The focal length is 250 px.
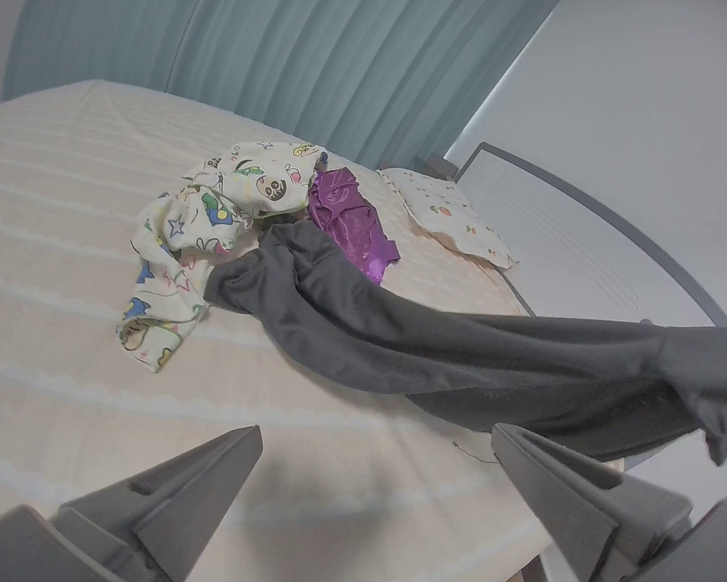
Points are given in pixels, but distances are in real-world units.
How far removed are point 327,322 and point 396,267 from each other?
0.28 meters

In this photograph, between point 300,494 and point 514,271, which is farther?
point 514,271

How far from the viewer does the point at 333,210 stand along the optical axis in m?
0.39

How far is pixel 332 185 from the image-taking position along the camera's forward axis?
0.41 meters

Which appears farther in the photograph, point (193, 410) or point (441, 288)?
point (441, 288)

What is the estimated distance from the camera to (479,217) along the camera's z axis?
1090 millimetres

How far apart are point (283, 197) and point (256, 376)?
0.799 feet

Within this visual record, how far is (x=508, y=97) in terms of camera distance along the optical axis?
112.6 cm

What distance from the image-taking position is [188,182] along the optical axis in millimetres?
378

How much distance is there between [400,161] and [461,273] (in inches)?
48.62

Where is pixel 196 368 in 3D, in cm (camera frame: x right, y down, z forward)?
(-14.3, 6.4, 18.8)

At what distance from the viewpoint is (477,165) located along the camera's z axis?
1.20 m

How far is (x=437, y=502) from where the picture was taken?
190mm

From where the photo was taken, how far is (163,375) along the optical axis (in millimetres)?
167

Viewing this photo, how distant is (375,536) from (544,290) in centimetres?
86.6

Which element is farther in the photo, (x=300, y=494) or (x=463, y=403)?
(x=463, y=403)

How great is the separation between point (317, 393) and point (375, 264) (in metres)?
0.26

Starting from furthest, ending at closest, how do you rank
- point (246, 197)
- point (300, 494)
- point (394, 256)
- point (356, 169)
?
point (356, 169), point (394, 256), point (246, 197), point (300, 494)

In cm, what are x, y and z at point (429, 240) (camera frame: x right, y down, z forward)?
(20.1, -15.6, 76.1)

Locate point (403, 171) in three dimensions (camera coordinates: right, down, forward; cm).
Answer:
(19.1, -58.0, 116.4)

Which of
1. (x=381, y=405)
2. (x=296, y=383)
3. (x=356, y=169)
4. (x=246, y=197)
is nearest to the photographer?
(x=296, y=383)

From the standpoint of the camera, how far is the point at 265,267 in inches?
10.45

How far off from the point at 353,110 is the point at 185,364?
5.179ft
